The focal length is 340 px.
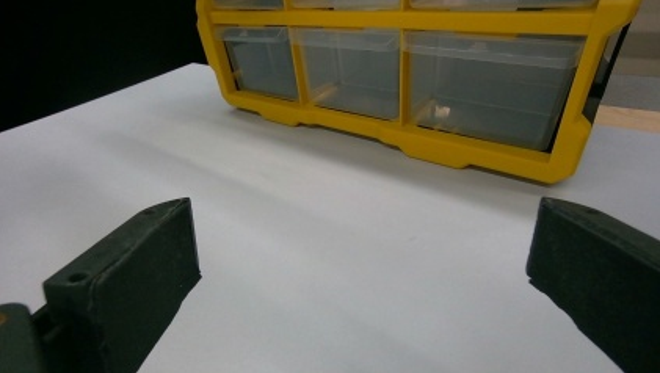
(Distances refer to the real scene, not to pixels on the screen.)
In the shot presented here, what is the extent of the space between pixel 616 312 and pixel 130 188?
354 mm

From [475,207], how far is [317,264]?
12.0 cm

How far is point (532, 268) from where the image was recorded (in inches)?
3.55

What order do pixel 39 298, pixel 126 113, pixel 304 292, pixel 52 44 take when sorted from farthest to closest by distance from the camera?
pixel 52 44
pixel 126 113
pixel 39 298
pixel 304 292

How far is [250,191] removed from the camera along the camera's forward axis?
0.294m

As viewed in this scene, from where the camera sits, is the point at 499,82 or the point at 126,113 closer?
the point at 499,82

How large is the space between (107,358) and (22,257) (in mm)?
278

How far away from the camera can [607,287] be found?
0.072 metres

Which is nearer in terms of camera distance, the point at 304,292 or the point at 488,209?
the point at 304,292

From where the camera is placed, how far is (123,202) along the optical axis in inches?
11.91

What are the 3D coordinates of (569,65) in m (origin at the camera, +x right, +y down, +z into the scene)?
(0.143, -0.072, 0.202)

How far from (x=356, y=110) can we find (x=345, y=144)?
0.116ft

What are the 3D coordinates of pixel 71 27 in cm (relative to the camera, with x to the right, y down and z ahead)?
(-65.9, -40.6, 86.0)

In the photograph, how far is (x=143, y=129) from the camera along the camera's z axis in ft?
1.421

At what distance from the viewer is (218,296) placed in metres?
0.207

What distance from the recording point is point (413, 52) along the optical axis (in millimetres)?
258

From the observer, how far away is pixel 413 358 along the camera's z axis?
0.162 meters

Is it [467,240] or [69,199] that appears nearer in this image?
[467,240]

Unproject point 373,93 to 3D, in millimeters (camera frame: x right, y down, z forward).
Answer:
(40, -86, 314)

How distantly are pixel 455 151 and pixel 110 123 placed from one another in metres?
0.451

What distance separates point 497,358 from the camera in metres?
0.157

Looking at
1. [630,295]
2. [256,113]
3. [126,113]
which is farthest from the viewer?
[126,113]

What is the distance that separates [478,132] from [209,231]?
0.224m
